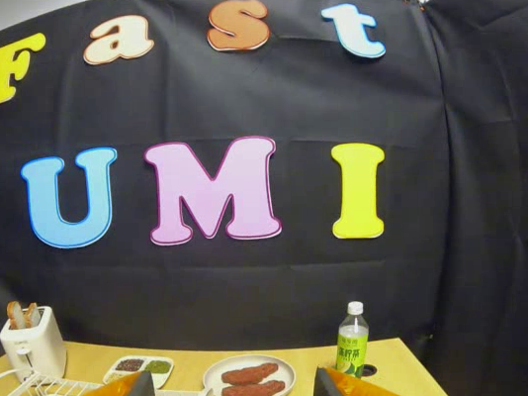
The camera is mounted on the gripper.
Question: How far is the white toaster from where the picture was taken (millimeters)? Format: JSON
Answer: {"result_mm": 616}

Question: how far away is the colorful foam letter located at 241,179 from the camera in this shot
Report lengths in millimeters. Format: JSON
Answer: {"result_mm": 852}

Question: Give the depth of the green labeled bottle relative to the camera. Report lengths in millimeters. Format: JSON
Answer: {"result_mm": 581}

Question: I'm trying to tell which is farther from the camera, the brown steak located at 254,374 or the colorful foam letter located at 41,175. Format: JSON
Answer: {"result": "colorful foam letter"}

